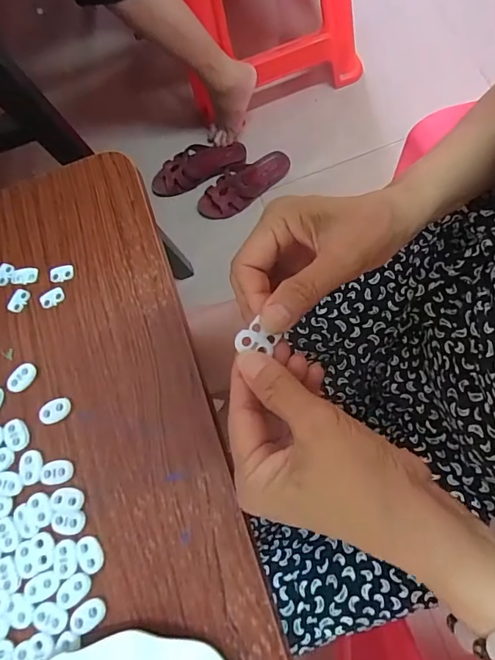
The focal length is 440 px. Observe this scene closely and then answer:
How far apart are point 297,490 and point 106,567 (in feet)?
0.610

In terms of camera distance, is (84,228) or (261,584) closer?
(261,584)

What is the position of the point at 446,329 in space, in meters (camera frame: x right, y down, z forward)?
(0.178, -0.002, 0.372)

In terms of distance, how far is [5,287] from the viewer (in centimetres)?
38.4

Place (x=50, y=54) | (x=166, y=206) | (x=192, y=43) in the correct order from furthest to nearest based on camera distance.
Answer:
(x=50, y=54), (x=166, y=206), (x=192, y=43)

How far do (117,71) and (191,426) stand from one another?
3.583 ft

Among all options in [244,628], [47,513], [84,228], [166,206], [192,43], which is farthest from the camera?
[166,206]

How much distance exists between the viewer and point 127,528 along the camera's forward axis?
0.334 meters

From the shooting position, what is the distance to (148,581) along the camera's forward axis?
0.325 m

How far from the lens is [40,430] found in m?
0.355

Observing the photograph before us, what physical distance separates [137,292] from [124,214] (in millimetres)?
73

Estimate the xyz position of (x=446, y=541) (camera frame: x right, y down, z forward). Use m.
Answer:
(0.086, 0.089, 0.191)

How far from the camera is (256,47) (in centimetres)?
115.2

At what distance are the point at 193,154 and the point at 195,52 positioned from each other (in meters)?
0.251

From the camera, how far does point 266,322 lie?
247 mm

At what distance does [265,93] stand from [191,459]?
920 millimetres

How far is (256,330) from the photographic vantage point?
252mm

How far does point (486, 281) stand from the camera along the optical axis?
1.031 feet

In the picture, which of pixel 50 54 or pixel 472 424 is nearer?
pixel 472 424

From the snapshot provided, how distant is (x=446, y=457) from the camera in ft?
1.347

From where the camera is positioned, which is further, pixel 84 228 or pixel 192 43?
pixel 192 43

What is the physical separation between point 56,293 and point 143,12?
0.551 meters

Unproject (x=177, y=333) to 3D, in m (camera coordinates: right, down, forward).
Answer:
(-0.053, 0.000, 0.354)
